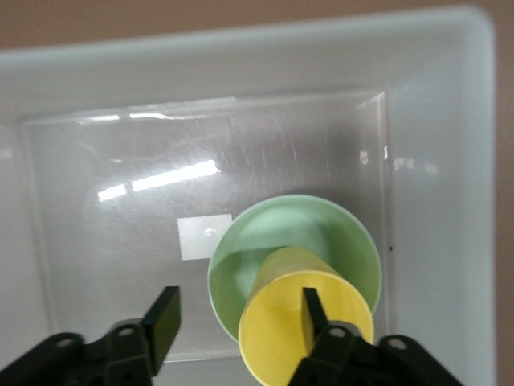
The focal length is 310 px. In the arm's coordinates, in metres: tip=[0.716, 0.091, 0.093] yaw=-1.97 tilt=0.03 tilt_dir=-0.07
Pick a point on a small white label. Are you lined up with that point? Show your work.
Small white label: at (202, 236)
Spot straight below the gripper: (240, 312)
Offset right in the picture: about -0.037 m
Offset up in the picture: about 0.024 m
Picture right, in the arm's axes = (cos(yaw), sin(yaw)) = (cos(-1.97), sin(-1.97)) = (-0.389, -0.921)
Picture up, in the arm's axes = (-sin(yaw), cos(yaw)) = (0.921, -0.389)
Move = offset right * picture right + offset up * picture up = -0.037 * (-0.389, -0.921) + 0.024 * (0.921, -0.389) = (0.036, 0.025) m
Goal = tip + move = (0.716, 0.091) + (0.036, 0.025) = (0.752, 0.116) m
Distance to move = sqrt(0.036^2 + 0.025^2) = 0.044 m
Lined up (within 0.02 m)? 0.044 >= 0.02, so no
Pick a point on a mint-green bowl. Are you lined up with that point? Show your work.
Mint-green bowl: at (281, 241)
Spot straight below the gripper: (240, 312)
Offset right in the picture: about 0.028 m
Offset up in the picture: about 0.019 m
Picture right, in the arm's axes = (cos(yaw), sin(yaw)) = (cos(-1.97), sin(-1.97)) = (-0.389, -0.921)
Picture up, in the arm's axes = (-sin(yaw), cos(yaw)) = (0.921, -0.389)
Move = offset right * picture right + offset up * picture up = 0.028 * (-0.389, -0.921) + 0.019 * (0.921, -0.389) = (0.007, -0.033) m
Goal = tip + move = (0.716, 0.091) + (0.007, -0.033) = (0.723, 0.058) m
Distance to move = sqrt(0.007^2 + (-0.033)^2) = 0.034 m
Lined up (within 0.02 m)? 0.034 >= 0.02, so no
